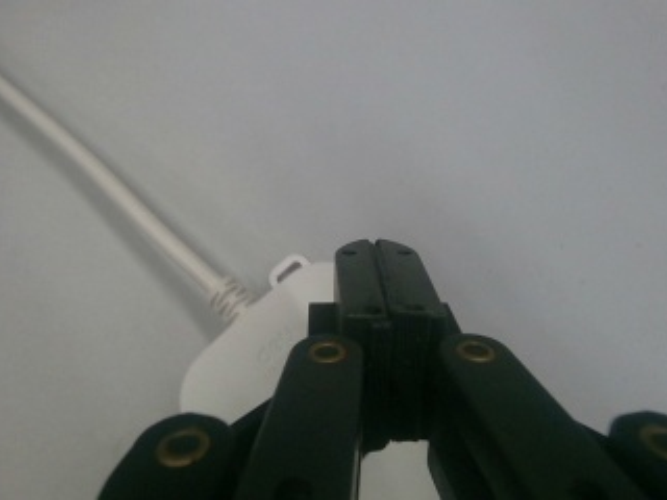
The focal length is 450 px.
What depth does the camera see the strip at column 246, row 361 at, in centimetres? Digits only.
12.7
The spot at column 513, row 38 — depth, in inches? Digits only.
8.6
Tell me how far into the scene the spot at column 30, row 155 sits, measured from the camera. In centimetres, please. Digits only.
18.2
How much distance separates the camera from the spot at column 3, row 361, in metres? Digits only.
0.153
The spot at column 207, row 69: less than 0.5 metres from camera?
yes
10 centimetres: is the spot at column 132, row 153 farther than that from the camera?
yes
